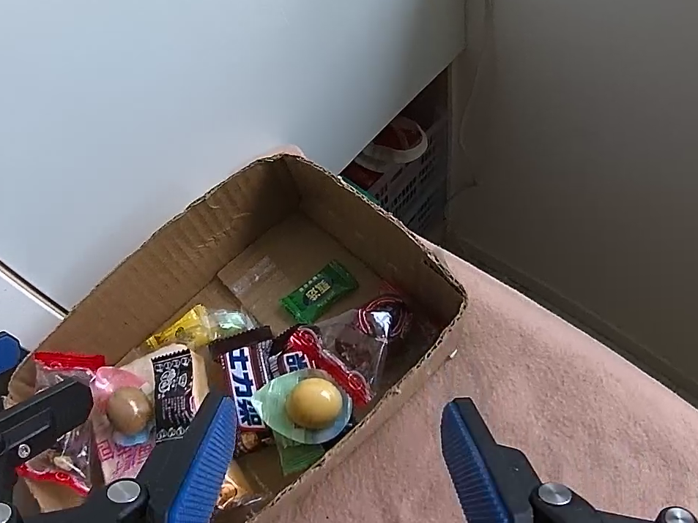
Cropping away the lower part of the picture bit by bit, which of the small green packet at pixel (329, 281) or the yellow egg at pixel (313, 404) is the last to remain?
the small green packet
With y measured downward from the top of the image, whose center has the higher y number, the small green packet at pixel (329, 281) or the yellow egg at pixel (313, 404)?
the yellow egg
